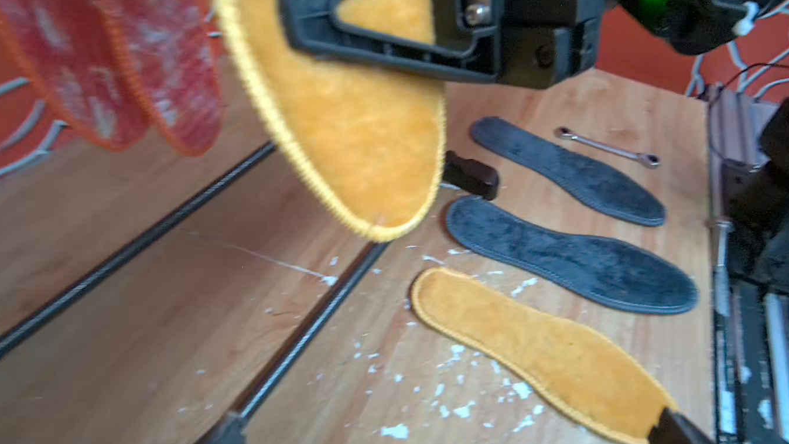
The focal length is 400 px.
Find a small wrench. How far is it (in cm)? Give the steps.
Position in the image: (645, 159)
Edge pixels: (555, 129), (659, 163)
Apparent size = sqrt((659 - 555)^2 + (163 - 129)^2) = 109 px
Actual size: about 14.0 cm
Depth = focal length * actual size / apparent size = 400 * 14.0 / 109 = 51.4 cm
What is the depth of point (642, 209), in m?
0.463
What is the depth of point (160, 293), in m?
0.352
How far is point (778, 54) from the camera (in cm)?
61.2
